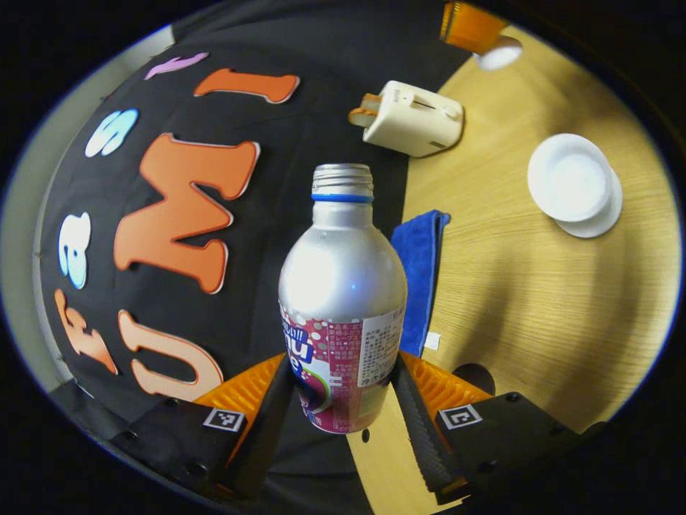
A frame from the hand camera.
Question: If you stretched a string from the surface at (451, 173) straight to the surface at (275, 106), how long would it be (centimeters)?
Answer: About 38.6 centimeters.

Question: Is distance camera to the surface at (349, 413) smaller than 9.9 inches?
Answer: Yes.

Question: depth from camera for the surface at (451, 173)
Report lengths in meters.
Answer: About 0.308 meters.

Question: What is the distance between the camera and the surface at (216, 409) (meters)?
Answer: About 0.062 meters.

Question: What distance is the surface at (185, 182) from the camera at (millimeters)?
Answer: About 374 millimeters.

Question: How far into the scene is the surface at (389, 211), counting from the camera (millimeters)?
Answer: About 476 millimeters.

